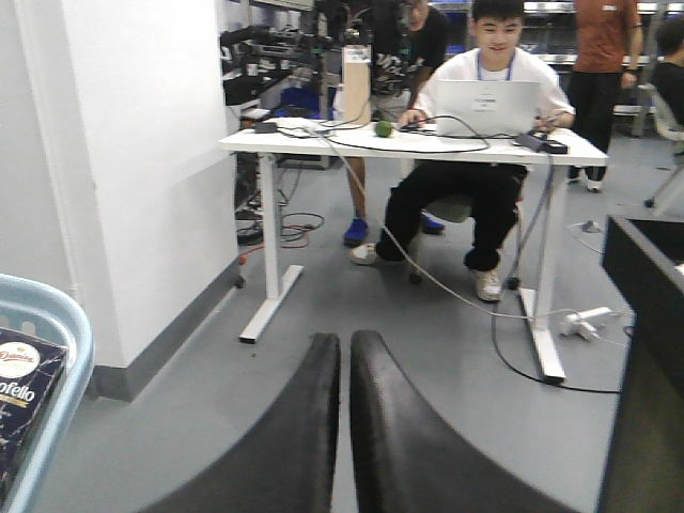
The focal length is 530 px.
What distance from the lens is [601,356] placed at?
76.38 inches

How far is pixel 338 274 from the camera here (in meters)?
2.58

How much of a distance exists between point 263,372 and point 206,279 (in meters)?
0.49

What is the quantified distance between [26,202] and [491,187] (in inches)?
61.64

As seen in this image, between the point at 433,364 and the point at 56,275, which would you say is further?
the point at 433,364

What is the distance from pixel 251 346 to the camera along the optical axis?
1973 millimetres

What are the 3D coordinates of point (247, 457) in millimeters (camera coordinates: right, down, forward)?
(-12, 29, 70)

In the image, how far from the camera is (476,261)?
236.0 centimetres

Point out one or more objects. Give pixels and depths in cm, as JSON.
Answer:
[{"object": "white desk", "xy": [417, 144], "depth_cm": 178.9}]

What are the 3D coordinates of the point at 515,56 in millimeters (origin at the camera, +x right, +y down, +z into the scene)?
(669, -704, 2045)

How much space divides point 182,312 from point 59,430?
1.72 m

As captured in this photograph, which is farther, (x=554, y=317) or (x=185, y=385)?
(x=554, y=317)

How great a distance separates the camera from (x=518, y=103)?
1840mm

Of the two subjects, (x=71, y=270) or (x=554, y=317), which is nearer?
(x=71, y=270)

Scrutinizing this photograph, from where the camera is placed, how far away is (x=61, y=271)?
1.48 meters

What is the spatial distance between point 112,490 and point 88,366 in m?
1.30

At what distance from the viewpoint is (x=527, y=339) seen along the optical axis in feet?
6.67

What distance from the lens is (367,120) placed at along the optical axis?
2.20m
